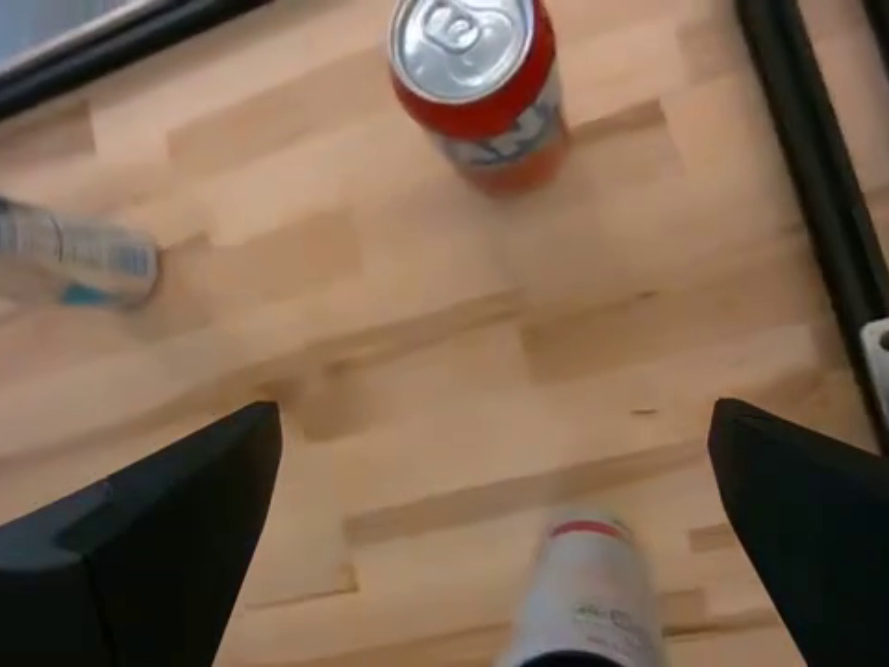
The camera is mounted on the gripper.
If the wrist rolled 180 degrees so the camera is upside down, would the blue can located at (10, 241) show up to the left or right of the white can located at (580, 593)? Right
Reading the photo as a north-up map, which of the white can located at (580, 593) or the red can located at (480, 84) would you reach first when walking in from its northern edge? The red can
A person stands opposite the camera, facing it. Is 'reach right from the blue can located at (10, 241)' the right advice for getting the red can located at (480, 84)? No
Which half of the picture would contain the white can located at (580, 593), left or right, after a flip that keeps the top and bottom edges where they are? Left
